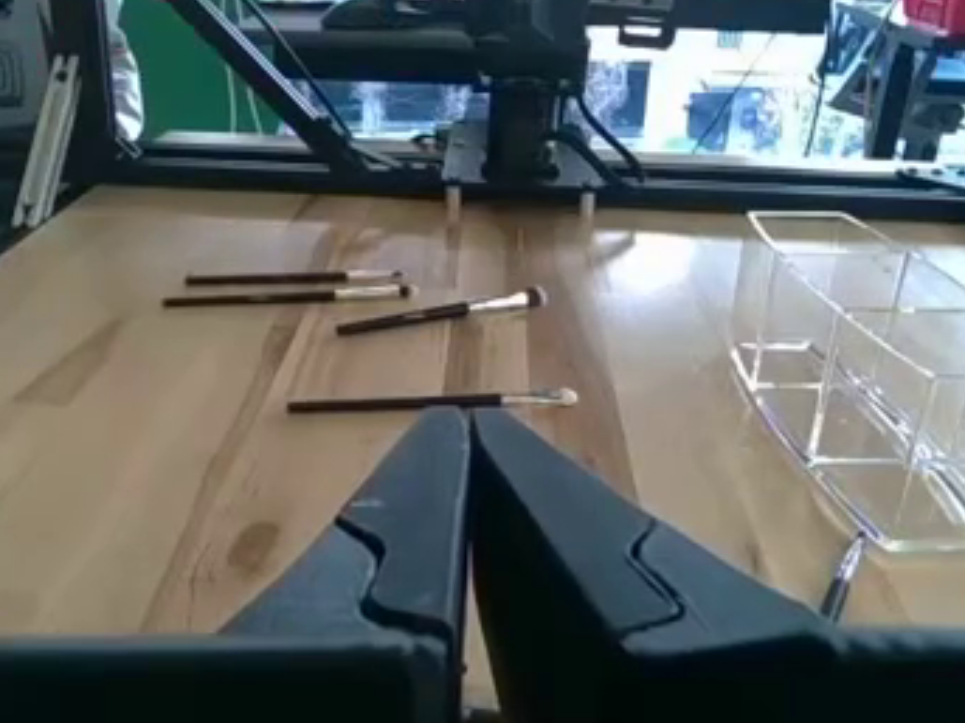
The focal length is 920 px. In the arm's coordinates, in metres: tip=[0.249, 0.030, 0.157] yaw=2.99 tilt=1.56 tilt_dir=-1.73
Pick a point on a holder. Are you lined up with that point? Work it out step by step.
Holder: at (910, 395)
Spot straight below the gripper: below the image
Error right in the image ≈ 0.253 m
Error up in the image ≈ 0.317 m
Image right, in the arm's axes = (cos(yaw), sin(yaw)) = (cos(2.99), sin(2.99)) = (-0.989, 0.151)
Image up, in the arm's axes = (-sin(yaw), cos(yaw)) = (-0.151, -0.989)
Move = error right · image right + error up · image up = 0.253 · (-0.989, 0.151) + 0.317 · (-0.151, -0.989) = (-0.298, -0.275) m
Goal = tip + move = (0.249, 0.030) + (-0.298, -0.275) = (-0.049, -0.245) m
Distance to move = √((-0.298)² + (-0.275)²) = 0.405 m
Lined up (within 0.02 m)? 0.405 ≥ 0.02, so no
